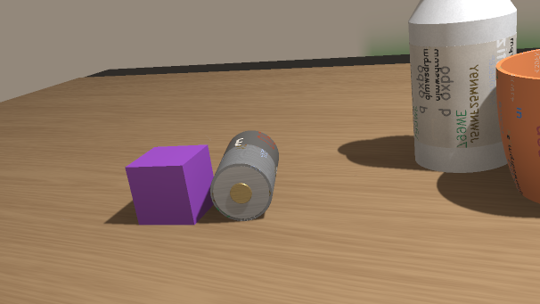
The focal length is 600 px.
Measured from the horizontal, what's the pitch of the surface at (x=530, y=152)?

Around 81 degrees.

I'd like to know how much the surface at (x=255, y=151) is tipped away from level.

Around 27 degrees.

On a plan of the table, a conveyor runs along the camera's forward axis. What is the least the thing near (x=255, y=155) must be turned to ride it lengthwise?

Around 7 degrees.

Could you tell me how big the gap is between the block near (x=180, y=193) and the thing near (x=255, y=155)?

Around 4 millimetres.

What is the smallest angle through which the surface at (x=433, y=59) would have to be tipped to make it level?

Around 90 degrees.

